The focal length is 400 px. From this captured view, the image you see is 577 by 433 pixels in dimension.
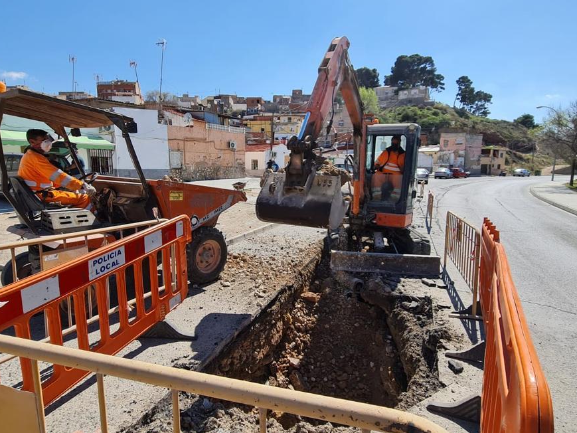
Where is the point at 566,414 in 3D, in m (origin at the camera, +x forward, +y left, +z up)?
(3.09, -2.15, -1.54)

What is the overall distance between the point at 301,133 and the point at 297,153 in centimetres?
28

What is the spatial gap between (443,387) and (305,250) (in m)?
4.70

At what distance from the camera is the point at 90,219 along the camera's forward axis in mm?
4673

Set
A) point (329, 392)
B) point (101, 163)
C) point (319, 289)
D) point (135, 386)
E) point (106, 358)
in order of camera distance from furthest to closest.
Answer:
point (101, 163)
point (319, 289)
point (329, 392)
point (135, 386)
point (106, 358)

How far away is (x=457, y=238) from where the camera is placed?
6.84m

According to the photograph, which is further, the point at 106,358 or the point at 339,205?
the point at 339,205

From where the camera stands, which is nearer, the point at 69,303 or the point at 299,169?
the point at 69,303

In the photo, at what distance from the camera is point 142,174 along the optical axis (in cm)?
519

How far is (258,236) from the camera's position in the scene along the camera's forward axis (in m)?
9.29

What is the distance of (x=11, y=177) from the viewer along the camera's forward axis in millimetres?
4254

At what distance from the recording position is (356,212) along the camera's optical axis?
7.30m

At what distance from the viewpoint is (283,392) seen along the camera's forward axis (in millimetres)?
1344

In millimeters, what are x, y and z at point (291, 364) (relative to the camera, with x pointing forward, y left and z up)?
(5115, -41, -1917)

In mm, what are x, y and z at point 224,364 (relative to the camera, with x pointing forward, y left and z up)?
(4164, 674, -1563)

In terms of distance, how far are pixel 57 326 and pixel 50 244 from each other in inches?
62.0

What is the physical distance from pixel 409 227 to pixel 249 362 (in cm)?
467

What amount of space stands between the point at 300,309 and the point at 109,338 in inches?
131

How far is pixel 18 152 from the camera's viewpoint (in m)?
16.4

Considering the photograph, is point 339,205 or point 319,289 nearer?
point 339,205

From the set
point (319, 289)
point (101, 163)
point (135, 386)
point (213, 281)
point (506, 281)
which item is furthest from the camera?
point (101, 163)

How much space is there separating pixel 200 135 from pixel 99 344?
98.3 ft

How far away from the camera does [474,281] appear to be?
15.9 feet
